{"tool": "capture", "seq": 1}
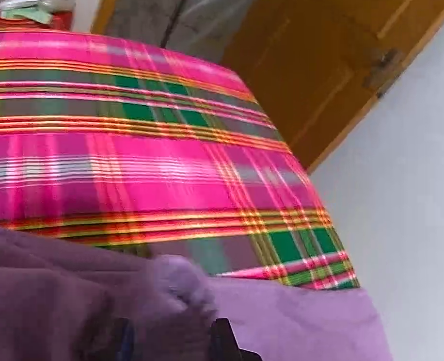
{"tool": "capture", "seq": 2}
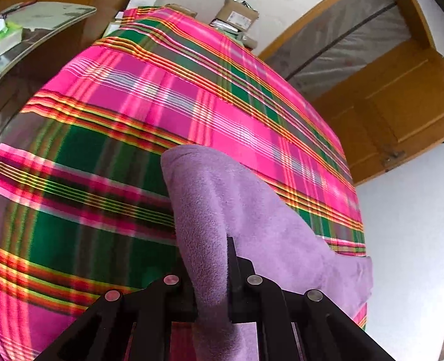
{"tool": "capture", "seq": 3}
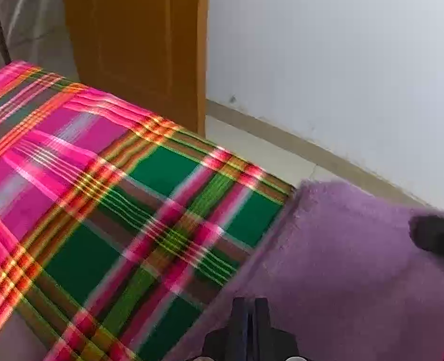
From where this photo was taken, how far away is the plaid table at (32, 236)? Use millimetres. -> Estimated at 156 mm.
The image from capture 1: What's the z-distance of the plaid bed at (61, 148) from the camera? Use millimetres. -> 252 mm, roughly.
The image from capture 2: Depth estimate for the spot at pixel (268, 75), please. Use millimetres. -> Maybe 447 mm.
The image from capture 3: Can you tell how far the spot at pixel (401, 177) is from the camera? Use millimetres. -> Somewhere near 1010 mm.
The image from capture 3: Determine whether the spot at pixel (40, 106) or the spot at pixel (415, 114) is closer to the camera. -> The nearer one is the spot at pixel (40, 106).
